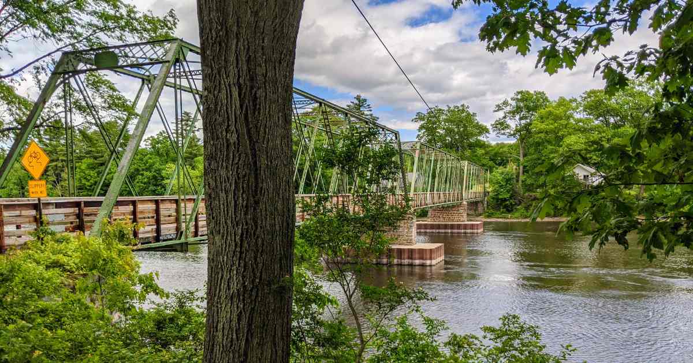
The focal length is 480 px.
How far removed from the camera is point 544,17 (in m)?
3.29

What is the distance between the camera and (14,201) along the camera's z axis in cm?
977

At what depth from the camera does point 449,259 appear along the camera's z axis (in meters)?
33.8

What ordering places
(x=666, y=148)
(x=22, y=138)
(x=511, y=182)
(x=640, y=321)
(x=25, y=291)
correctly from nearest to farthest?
1. (x=666, y=148)
2. (x=25, y=291)
3. (x=22, y=138)
4. (x=640, y=321)
5. (x=511, y=182)

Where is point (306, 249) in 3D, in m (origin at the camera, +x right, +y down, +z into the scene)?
(-0.59, 1.01, 7.08)

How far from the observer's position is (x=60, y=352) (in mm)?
5227

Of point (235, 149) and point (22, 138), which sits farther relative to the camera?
point (22, 138)

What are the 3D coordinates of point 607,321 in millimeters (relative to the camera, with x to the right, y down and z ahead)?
(9435, 5057, 17328)

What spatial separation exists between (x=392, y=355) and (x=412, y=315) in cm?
1125

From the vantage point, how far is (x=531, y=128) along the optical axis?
237ft

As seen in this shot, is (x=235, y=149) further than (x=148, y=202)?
No

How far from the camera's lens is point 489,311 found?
1902 cm

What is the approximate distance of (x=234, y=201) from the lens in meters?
3.61

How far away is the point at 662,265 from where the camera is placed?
28.0 meters

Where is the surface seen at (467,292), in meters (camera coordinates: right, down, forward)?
(5.68, 5.23, 22.47)

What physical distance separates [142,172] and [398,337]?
45121 millimetres

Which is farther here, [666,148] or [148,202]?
[148,202]

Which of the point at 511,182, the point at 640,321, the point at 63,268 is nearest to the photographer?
the point at 63,268

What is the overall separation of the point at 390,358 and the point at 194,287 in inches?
637

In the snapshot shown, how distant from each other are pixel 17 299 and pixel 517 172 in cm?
8034

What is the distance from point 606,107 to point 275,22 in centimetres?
6720

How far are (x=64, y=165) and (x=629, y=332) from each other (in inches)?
1823

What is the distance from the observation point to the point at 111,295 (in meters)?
7.50
